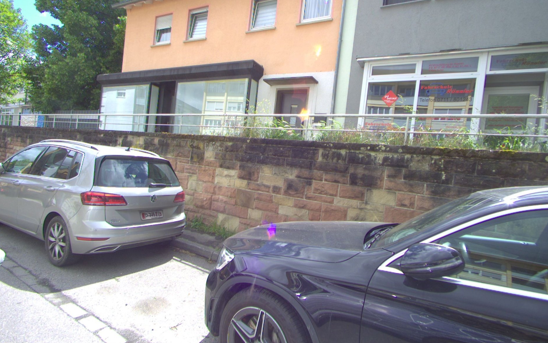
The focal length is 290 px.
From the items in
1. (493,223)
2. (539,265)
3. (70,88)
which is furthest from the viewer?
(70,88)

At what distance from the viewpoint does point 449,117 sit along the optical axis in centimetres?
382

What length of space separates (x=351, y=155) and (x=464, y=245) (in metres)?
1.97

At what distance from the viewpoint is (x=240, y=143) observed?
543 centimetres

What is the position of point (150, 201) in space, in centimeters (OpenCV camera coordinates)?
(-172, 40, 402)

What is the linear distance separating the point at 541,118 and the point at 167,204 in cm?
491

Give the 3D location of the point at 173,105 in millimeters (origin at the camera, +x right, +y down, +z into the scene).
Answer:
(-4339, -2729, 12604)

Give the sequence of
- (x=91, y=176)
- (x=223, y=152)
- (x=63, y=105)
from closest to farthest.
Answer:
(x=91, y=176) < (x=223, y=152) < (x=63, y=105)

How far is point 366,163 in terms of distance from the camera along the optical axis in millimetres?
4222

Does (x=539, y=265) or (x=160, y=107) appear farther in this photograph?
(x=160, y=107)

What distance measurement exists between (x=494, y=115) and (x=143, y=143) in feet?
22.3

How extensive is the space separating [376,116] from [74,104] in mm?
17282

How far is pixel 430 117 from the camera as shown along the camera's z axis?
3935 millimetres

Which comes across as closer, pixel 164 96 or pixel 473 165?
pixel 473 165

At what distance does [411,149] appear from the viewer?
3.89 meters

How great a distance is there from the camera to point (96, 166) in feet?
12.6

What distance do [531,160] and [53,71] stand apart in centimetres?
1778

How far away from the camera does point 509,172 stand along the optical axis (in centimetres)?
331

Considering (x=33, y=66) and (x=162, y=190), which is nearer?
(x=162, y=190)

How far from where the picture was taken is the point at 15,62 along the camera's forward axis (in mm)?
19611

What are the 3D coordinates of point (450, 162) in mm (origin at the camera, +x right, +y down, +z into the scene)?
(2259, -106, 3691)

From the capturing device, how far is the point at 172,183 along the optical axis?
438 cm

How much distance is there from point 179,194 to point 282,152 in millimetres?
1796
